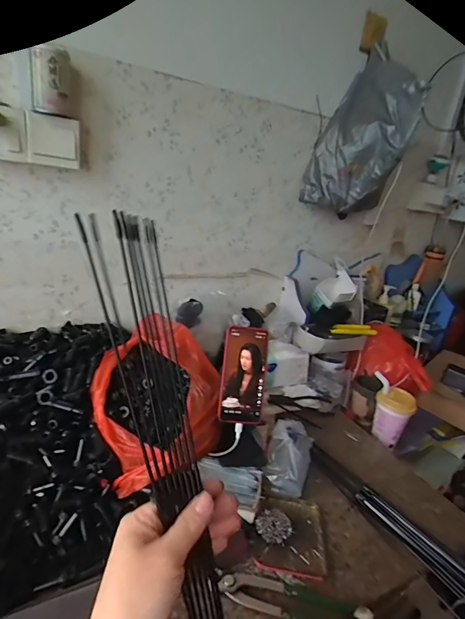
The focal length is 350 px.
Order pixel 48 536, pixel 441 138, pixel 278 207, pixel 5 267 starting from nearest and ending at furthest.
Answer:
pixel 48 536, pixel 5 267, pixel 278 207, pixel 441 138

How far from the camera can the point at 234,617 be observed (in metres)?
0.418

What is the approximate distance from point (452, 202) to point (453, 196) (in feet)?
0.093

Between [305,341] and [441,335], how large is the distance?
0.748m

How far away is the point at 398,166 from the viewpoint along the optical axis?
830 mm

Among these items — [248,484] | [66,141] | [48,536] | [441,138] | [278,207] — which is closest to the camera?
[48,536]

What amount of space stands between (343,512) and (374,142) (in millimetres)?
782

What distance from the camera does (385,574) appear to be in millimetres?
492

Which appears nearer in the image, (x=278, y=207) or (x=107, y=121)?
(x=107, y=121)

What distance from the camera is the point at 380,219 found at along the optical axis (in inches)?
44.03

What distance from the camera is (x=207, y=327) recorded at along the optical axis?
838mm

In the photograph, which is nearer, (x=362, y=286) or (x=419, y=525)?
(x=419, y=525)

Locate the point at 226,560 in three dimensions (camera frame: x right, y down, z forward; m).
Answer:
(-0.008, 0.341, 0.471)

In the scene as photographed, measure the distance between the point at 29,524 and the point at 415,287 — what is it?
4.211ft

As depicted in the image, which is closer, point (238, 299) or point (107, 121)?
point (107, 121)

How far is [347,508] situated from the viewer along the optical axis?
582 mm

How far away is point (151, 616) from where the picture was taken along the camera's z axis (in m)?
0.213

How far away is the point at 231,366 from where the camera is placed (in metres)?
0.596

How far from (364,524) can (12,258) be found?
2.670 feet

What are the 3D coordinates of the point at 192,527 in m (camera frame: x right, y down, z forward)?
(-0.030, 0.164, 0.260)

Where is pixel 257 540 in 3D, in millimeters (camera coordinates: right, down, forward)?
(36, 333, 499)

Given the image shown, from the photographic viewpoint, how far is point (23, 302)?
75.1cm

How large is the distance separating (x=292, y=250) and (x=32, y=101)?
2.332 feet
